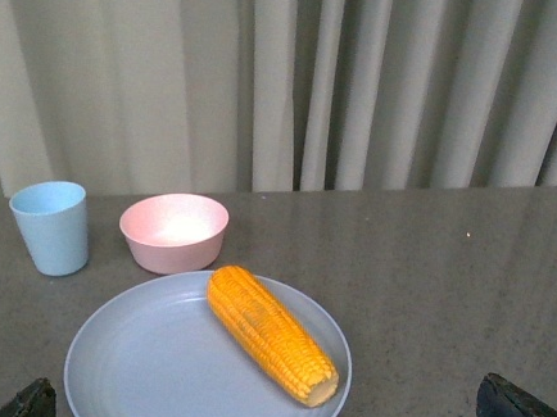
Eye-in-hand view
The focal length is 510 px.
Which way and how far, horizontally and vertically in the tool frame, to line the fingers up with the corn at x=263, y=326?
Right by 0.025 m / down by 0.173 m

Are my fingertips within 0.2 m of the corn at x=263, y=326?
No

